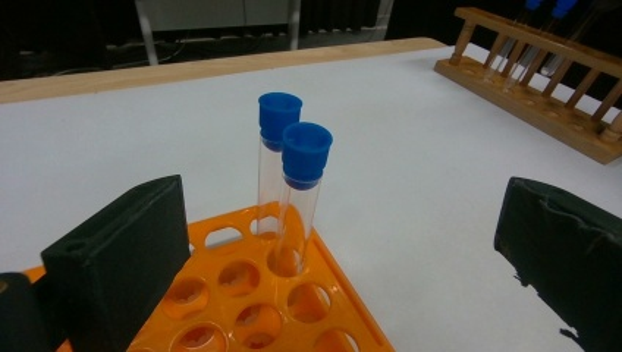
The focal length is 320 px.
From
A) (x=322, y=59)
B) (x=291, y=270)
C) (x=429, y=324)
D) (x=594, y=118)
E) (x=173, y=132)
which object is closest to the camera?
(x=291, y=270)

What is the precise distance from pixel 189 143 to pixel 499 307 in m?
0.265

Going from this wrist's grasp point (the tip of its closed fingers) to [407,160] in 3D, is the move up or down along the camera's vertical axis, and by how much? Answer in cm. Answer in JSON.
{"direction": "up", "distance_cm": 2.3}

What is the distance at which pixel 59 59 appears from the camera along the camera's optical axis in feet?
5.018

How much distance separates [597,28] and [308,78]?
31.41 inches

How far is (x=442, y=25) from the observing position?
3.940 ft

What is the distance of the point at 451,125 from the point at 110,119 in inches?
13.75

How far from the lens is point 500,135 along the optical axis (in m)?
0.350

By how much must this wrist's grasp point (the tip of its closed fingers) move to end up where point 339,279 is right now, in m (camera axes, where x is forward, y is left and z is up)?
(0.029, -0.003, -0.039)

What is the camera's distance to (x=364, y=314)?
132 millimetres

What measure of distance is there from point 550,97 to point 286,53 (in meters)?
0.374

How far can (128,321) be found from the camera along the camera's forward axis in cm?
6.3

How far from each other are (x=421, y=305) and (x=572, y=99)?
357 mm

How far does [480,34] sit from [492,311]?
92.2 cm

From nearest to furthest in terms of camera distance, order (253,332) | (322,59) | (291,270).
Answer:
1. (253,332)
2. (291,270)
3. (322,59)

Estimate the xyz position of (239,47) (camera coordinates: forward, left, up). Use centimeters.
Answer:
(203.9, 45.7, 83.0)

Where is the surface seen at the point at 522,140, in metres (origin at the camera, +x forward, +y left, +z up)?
(0.347, -0.233, 0.040)

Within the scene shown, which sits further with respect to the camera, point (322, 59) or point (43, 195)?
point (322, 59)

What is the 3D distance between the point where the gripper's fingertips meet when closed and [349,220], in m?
0.125

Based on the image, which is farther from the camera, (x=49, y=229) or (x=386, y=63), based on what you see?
(x=386, y=63)

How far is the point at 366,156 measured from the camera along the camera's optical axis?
0.296 m

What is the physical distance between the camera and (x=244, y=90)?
365 millimetres

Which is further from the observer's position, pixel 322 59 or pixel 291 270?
pixel 322 59

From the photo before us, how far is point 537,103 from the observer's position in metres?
0.386

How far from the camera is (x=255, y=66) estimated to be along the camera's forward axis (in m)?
0.462

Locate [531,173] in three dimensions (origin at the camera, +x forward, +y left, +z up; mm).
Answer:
(301, -210, 3)

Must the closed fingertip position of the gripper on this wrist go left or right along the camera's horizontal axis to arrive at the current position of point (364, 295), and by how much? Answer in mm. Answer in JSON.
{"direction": "right", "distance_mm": 23}
